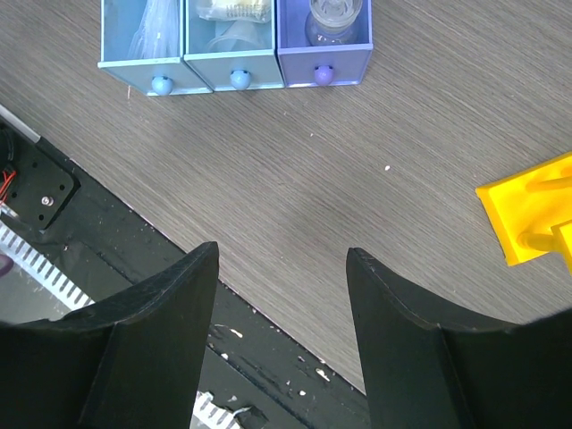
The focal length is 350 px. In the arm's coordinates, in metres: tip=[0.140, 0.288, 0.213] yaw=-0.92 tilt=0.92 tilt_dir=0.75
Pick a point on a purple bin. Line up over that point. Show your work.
Purple bin: pixel (307, 64)
Spot straight below the gripper: (311, 240)
Offset right in the picture ≈ 0.000 m
Offset up in the picture ≈ 0.150 m
Picture right, in the arm's axes = (cos(yaw), sin(yaw)) = (cos(-0.92), sin(-0.92)) = (0.606, -0.796)
Picture up, in the arm's axes = (-sin(yaw), cos(yaw)) = (0.796, 0.606)
Move = offset right × picture right + offset up × picture up = 0.000 × (0.606, -0.796) + 0.150 × (0.796, 0.606) = (0.119, 0.091) m
Goal = tip + move = (0.140, 0.288) + (0.119, 0.091) = (0.259, 0.379) m
Length of the move = √(0.119² + 0.091²) = 0.150 m
Already lined up (within 0.02 m)? 0.150 ≥ 0.02, so no
